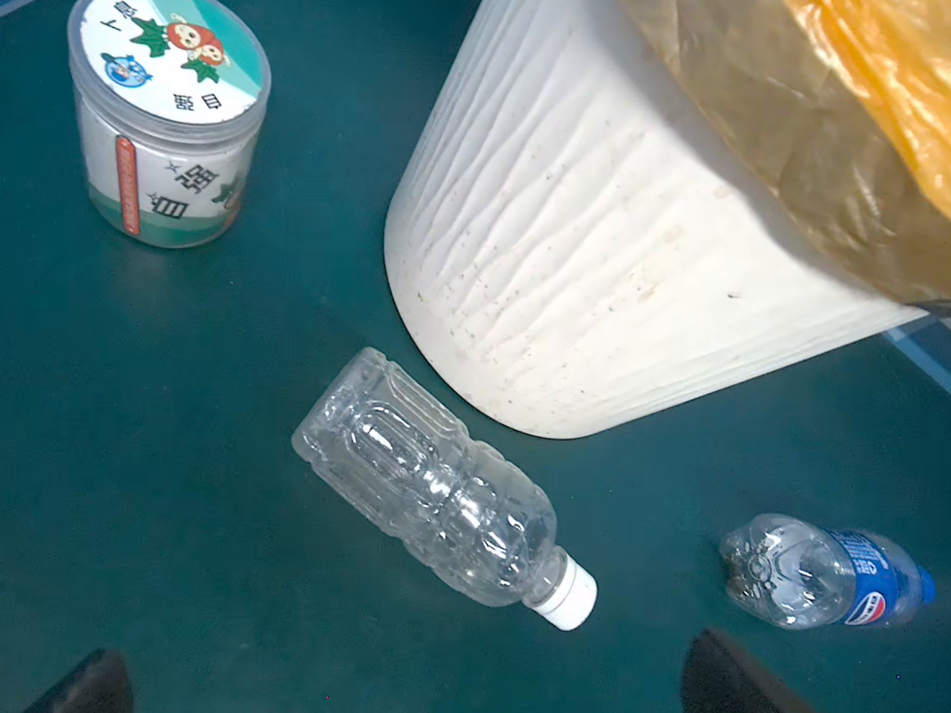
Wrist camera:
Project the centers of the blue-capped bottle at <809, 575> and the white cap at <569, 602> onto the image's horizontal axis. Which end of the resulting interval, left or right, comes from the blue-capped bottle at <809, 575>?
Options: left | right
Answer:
right
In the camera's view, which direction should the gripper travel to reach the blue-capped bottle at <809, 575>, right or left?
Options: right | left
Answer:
right
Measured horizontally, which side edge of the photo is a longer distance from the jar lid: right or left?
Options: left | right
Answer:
right
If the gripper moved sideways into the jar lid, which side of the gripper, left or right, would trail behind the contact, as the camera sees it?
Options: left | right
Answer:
right
